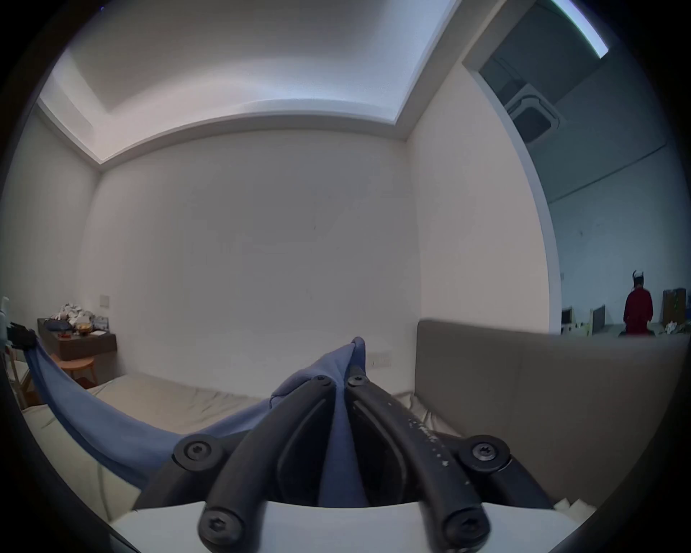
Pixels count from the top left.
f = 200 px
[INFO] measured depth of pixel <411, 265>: 1.23 metres
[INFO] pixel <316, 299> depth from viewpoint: 1.13 metres
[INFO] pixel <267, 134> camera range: 1.21 metres
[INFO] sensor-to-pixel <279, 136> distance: 1.22 metres
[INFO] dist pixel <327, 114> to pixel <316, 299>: 1.26 metres
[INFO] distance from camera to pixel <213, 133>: 1.12 metres
